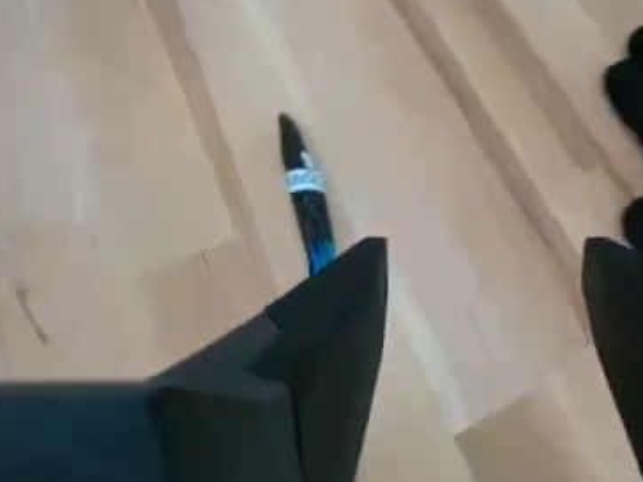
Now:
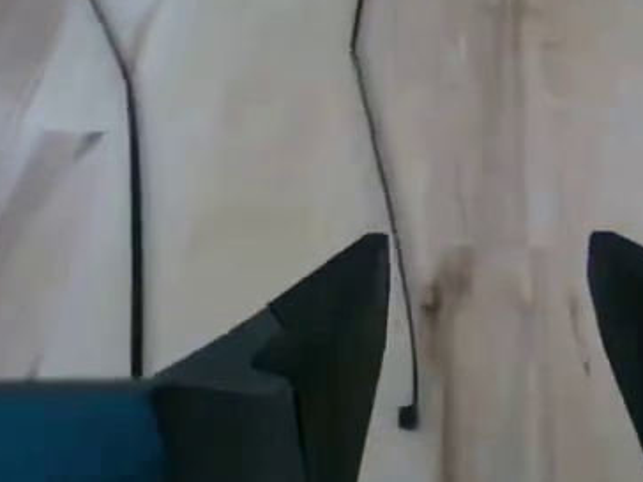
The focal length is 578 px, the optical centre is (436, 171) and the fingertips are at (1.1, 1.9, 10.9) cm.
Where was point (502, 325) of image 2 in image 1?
out of view
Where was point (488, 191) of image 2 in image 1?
out of view
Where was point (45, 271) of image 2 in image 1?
out of view
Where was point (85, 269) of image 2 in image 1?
out of view
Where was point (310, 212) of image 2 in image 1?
out of view
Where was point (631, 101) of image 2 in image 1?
[47, 103]
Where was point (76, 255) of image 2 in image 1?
out of view
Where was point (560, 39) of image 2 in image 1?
out of view
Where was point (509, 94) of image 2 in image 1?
out of view
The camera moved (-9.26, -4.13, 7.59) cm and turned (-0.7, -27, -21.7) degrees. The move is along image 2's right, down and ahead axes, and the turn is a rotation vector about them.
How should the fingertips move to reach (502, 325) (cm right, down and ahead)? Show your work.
In image 1: out of view, so can't triangulate
Estimated depth ≈ 18.5 cm
Right of the camera = (x - centre x) × depth / focal length = (502 - 436) × 18.5 / 578 = 2.1 cm
Down from the camera = (y - centre y) × depth / focal length = (325 - 171) × 18.5 / 578 = 4.9 cm
Offset = (right, down, depth) - fingertips = (2.1, 4.9, 18.5) - (1.1, 1.9, 10.9) = (1.0, 3.0, 7.6) cm
Between the fingers? no
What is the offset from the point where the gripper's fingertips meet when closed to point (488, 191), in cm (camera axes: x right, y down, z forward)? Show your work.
In image 1: out of view, so can't triangulate
Estimated depth ≈ 20.6 cm
Right of the camera = (x - centre x) × depth / focal length = (488 - 436) × 20.6 / 578 = 1.9 cm
Down from the camera = (y - centre y) × depth / focal length = (191 - 171) × 20.6 / 578 = 0.7 cm
Offset = (right, down, depth) - fingertips = (1.9, 0.7, 20.6) - (1.1, 1.9, 10.9) = (0.8, -1.2, 9.7) cm
Between the fingers? no
